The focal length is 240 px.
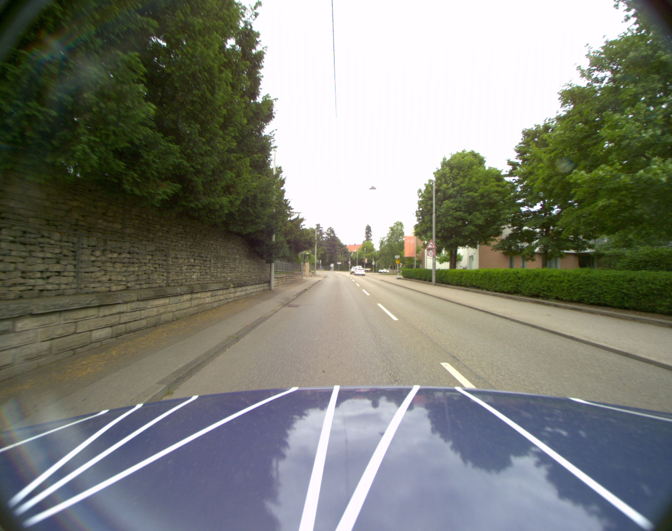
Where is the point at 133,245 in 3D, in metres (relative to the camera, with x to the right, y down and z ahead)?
(-4.50, -0.50, 5.21)

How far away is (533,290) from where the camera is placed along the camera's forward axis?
10.3 metres

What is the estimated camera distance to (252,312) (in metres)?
8.13

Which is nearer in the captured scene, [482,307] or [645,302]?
[645,302]

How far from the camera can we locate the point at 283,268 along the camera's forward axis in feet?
59.2

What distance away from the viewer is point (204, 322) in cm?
654

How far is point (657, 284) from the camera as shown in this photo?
6.43 m

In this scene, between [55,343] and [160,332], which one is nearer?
[55,343]

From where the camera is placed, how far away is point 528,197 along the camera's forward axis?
16749 millimetres

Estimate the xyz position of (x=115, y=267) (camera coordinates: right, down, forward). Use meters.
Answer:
(-4.28, 0.00, 4.54)

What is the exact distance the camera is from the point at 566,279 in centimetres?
893

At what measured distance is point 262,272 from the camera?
1325 centimetres

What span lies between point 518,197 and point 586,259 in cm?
2356

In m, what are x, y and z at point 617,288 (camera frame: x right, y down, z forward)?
(8.63, 0.62, 7.25)

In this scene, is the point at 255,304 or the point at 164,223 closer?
the point at 164,223

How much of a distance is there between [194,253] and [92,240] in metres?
3.06

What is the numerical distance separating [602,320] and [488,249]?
25.5 m

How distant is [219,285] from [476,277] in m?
14.2

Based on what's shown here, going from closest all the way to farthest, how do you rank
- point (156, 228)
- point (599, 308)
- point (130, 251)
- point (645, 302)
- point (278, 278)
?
point (130, 251) → point (156, 228) → point (645, 302) → point (599, 308) → point (278, 278)

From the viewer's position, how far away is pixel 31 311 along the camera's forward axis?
3.34m

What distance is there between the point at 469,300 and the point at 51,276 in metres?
14.0

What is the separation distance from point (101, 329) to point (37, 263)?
4.49ft

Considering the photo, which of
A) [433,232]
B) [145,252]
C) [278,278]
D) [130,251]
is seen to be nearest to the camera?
[130,251]
